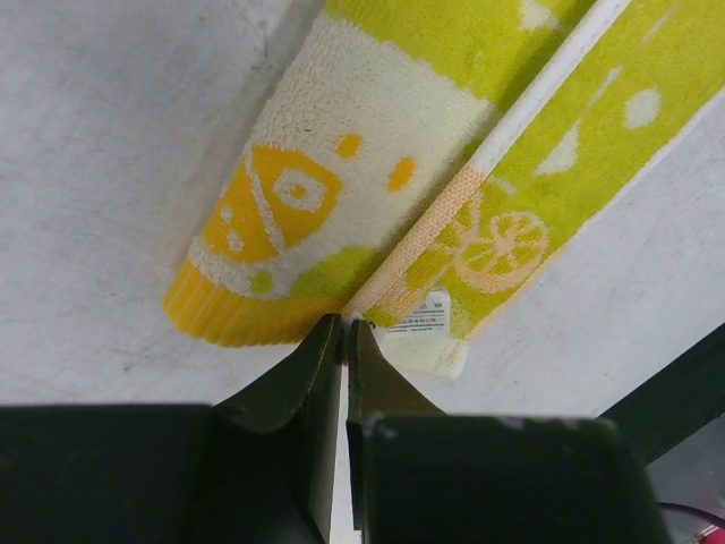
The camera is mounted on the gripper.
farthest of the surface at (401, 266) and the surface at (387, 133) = The surface at (401, 266).
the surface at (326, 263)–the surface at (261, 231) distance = 2.4 cm.
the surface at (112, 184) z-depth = 11.4 cm.
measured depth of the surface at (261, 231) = 12.6 cm.
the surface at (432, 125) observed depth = 12.4 cm.
